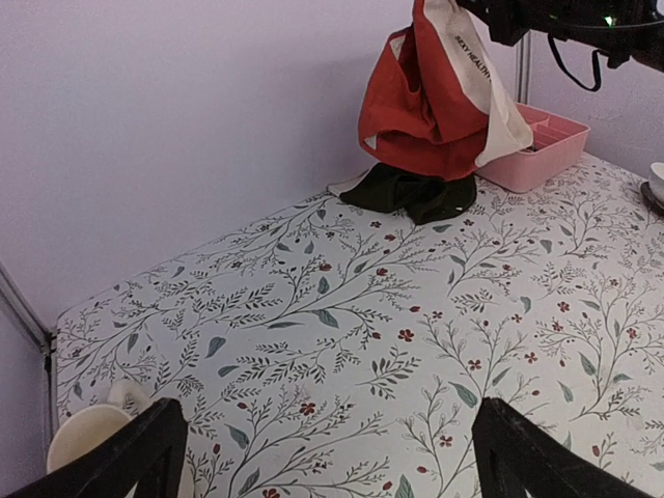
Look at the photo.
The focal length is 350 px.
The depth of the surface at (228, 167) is 50.9 cm.
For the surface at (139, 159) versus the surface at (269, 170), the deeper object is the surface at (269, 170).
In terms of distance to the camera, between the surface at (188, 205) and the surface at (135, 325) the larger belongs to the surface at (188, 205).
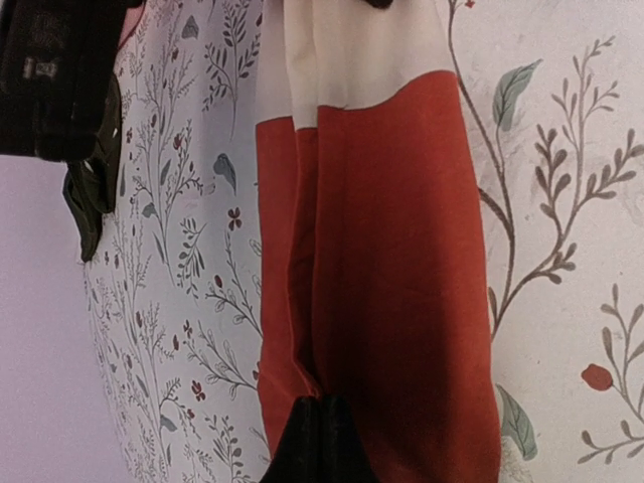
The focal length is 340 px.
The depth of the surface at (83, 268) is 42.5 cm.
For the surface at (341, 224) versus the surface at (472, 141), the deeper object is the surface at (341, 224).
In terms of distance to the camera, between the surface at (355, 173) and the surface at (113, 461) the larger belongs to the surface at (113, 461).
